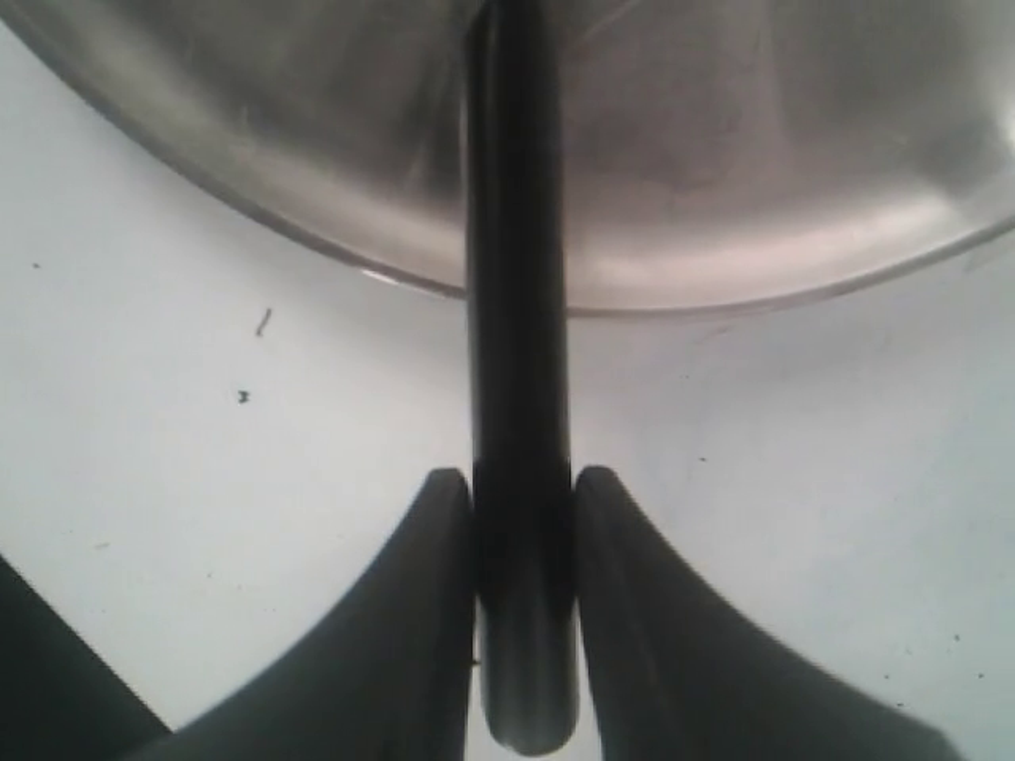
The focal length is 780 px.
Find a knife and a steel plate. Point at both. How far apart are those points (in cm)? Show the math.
Knife: at (517, 286), depth ≈ 11.2 cm
Steel plate: at (712, 175), depth ≈ 15.4 cm
Offset across the image ≈ 4.6 cm
Depth offset = 15.4 - 11.2 = 4.2 cm
Distance = sqrt(offset across the image^2 + depth offset^2) = sqrt(4.6^2 + 4.2^2) = 6.2 cm
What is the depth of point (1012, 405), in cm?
17.9
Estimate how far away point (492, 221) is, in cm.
11.3
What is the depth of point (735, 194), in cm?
15.6
